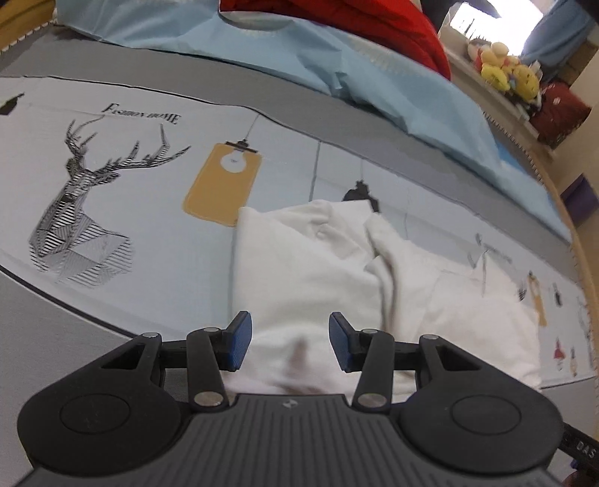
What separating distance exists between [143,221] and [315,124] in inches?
11.97

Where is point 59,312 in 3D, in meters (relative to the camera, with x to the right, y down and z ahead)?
(-0.204, 0.054, 0.175)

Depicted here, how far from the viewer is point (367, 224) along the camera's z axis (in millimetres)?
317

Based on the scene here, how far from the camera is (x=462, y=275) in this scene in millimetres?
355

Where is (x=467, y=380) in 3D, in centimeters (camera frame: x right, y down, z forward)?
(4.9, 3.6, 6.0)

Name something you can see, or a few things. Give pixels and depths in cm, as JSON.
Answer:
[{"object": "white garment", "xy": [318, 270], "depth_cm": 25.3}, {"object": "bed sheet", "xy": [112, 224], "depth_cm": 23.1}]

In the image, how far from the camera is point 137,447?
0.040 m

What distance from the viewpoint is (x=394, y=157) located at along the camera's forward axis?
44.5 cm

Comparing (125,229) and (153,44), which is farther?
(153,44)

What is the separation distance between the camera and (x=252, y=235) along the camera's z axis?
0.253 metres

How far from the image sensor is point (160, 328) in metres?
0.205

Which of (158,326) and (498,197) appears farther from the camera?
(498,197)

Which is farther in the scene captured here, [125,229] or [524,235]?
[524,235]

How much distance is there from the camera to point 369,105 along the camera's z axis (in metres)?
0.498

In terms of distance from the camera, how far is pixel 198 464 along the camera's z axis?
0.039 metres

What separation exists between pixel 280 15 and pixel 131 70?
12.97 inches

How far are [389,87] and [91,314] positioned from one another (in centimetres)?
62.0

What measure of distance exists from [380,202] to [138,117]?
0.358m
